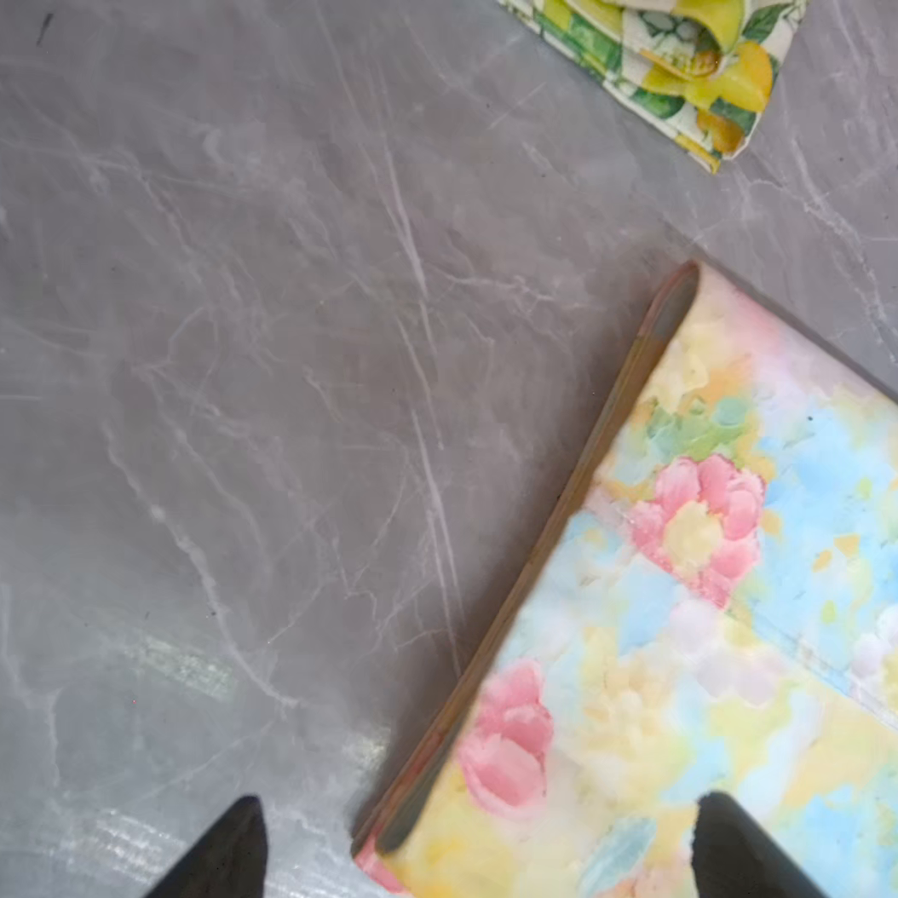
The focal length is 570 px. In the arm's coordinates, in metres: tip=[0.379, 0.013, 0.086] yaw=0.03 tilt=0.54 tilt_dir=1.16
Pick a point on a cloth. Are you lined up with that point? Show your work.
Cloth: at (809, 626)
Going straight down, the gripper lands at: (414, 692)
Offset right in the image ≈ 0.127 m
Offset up in the image ≈ 0.014 m
Image right, in the arm's axes = (cos(yaw), sin(yaw)) = (cos(0.03), sin(0.03)) = (1.000, 0.030)
Image up, in the arm's axes = (-sin(yaw), cos(yaw)) = (-0.030, 1.000)
Move = offset right × image right + offset up × image up = 0.127 × (1.000, 0.030) + 0.014 × (-0.030, 1.000) = (0.127, 0.018) m
Goal = tip + move = (0.379, 0.013) + (0.127, 0.018) = (0.506, 0.031) m
Length of the move = √(0.127² + 0.018²) = 0.128 m
Lined up (within 0.02 m)? 0.128 ≥ 0.02, so no
